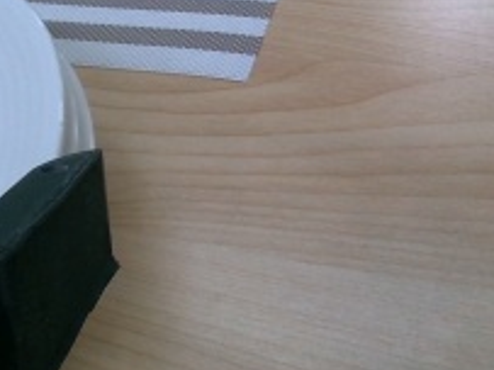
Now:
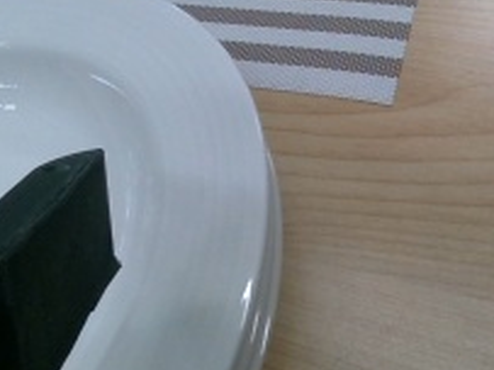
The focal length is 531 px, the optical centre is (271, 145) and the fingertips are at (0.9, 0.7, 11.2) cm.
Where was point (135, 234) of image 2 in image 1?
out of view
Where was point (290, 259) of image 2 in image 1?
[131, 234]
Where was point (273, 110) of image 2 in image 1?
[132, 91]
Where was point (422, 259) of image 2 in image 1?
[258, 228]
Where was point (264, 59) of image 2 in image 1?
[121, 40]
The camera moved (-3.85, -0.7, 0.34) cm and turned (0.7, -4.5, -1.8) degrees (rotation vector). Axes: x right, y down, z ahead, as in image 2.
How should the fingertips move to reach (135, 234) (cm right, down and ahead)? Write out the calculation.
Same point in image 1: out of view, so can't triangulate
Depth ≈ 15.2 cm
Right of the camera = (x − centre x) × depth ÷ focal length = (135 − 271) × 15.2 ÷ 531 = -3.9 cm
Down from the camera = (y − centre y) × depth ÷ focal length = (234 − 145) × 15.2 ÷ 531 = 2.5 cm
From the fingertips = (right, down, depth) − fingertips = (-3.9, 2.5, 15.2) − (0.9, 0.7, 11.2) = (-4.8, 1.8, 4.0) cm
Is that point where the fingertips would close? no
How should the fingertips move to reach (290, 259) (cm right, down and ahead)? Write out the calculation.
Same point in image 1: (131, 234)
Lens distortion: small
With the camera's turn undone = (131, 234) rotated by (-0.7, 4.5, 1.8) degrees = (172, 235)
Shift in x = 172 − 290 = -118 px
Pixels from centre = 172 − 271 = -99 px
Depth = (focal length × move right − pixels from centre × move ahead) ÷ shift = (531 × (-3.85) − (-99) × 0.34) ÷ (-118) = (-2044.35 − (-33.66)) ÷ (-118) = -2010.69 ÷ (-118) = 17.0 cm
Right of the camera = (x − centre x) × depth ÷ focal length = (290 − 271) × 17.0 ÷ 531 = 0.6 cm
Down from the camera = (y − centre y) × depth ÷ focal length = (259 − 145) × 17.0 ÷ 531 = 3.6 cm
From the fingertips = (right, down, depth) − fingertips = (0.6, 3.6, 17.0) − (0.9, 0.7, 11.2) = (-0.3, 2.9, 5.8) cm
Is that point where the fingertips would close? no
